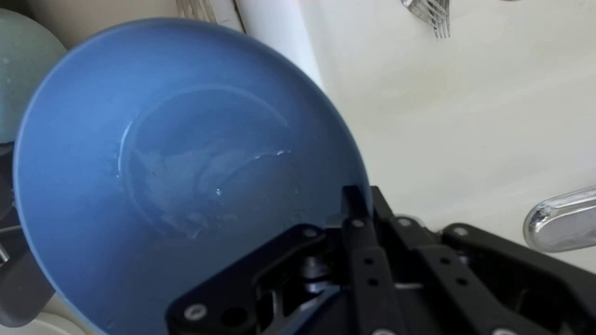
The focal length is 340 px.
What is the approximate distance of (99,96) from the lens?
0.556 ft

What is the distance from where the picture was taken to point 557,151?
0.296 metres

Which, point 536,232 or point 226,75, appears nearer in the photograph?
point 226,75

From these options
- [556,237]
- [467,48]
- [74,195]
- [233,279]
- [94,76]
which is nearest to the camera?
[233,279]

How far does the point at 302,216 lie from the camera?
0.662ft

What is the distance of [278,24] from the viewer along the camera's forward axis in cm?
24.9

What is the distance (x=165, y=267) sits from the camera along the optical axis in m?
0.203

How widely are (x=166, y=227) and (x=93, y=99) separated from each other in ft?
0.277

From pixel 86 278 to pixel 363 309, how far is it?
0.165 meters

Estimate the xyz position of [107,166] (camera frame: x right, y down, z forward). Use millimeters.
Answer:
(-109, -1, 194)

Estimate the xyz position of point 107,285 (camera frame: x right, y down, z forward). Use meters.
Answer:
(-0.104, 0.063, 0.184)

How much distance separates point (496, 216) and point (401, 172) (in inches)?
3.65

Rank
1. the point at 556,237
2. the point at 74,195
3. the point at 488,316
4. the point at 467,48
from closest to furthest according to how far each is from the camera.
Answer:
the point at 488,316 < the point at 74,195 < the point at 556,237 < the point at 467,48

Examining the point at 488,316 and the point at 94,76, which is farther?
the point at 94,76

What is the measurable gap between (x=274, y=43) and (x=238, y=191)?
0.388 feet

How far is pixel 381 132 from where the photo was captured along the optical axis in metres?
0.400

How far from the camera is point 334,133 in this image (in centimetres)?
16.7

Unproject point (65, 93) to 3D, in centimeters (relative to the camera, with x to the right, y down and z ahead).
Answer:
(-10.8, -3.5, 15.8)

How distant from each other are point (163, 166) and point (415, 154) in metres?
0.243

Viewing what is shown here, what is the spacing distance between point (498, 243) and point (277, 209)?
4.88 inches

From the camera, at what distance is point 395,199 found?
310mm

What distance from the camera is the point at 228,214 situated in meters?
0.213

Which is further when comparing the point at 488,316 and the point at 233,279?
the point at 233,279
